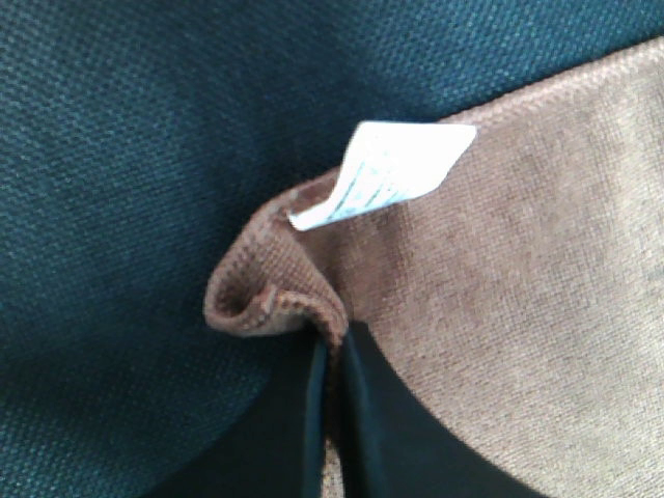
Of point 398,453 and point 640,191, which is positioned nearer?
point 398,453

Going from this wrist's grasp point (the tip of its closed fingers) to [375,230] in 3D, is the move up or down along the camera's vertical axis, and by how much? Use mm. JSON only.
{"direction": "up", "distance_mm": 31}

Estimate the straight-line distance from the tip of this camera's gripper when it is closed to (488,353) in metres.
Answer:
0.037

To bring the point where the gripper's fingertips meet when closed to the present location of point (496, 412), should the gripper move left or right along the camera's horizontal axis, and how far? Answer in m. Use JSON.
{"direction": "right", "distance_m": 0.040}

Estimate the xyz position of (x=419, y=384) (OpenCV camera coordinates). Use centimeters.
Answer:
(2.1, 3.7, 11.9)

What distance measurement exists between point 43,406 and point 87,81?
66 mm

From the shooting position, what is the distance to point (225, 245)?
111 mm

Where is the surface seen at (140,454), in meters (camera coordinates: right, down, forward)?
(-0.041, 0.049, 0.112)

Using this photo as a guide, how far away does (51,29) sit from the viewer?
96 millimetres

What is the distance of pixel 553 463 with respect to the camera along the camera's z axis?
12.7 centimetres

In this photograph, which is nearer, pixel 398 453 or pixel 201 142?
pixel 398 453

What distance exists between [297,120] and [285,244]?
0.027m

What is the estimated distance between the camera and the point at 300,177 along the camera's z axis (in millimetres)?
112

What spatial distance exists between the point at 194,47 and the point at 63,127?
30mm

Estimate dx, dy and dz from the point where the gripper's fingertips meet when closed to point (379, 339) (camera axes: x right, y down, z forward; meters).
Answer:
(0.011, -0.006, -0.003)

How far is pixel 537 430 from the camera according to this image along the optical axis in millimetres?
125

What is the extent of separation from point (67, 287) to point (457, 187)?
0.287ft

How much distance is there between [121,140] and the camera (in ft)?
0.336

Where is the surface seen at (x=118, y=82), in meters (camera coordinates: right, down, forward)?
(-0.041, -0.028, 0.101)

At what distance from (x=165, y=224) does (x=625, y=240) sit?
0.355 feet

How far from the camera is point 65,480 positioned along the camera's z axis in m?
0.108

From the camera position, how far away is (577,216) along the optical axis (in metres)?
0.125

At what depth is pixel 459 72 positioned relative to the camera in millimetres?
115

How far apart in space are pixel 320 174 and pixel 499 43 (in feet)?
0.163
